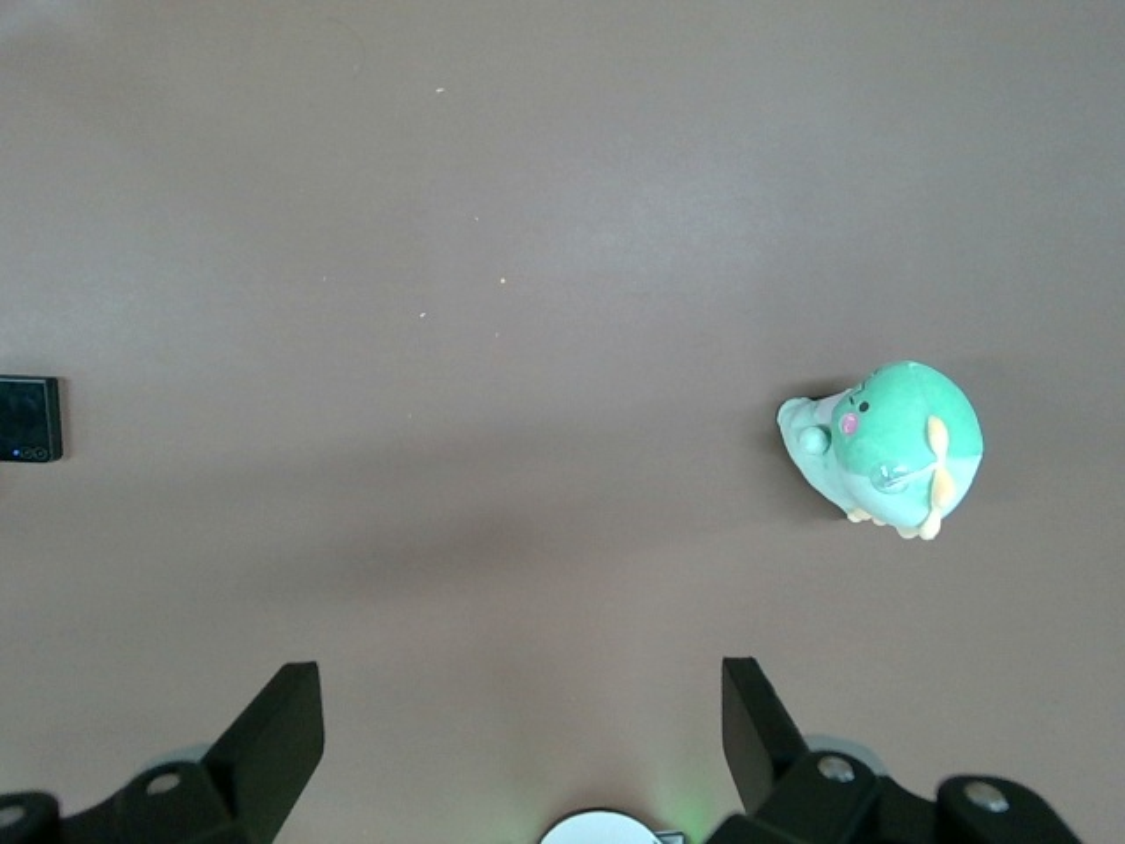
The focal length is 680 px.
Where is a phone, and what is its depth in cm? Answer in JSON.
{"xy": [30, 419], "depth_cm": 64.8}
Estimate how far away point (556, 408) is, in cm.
65.6
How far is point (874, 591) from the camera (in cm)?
68.0
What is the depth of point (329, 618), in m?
0.694
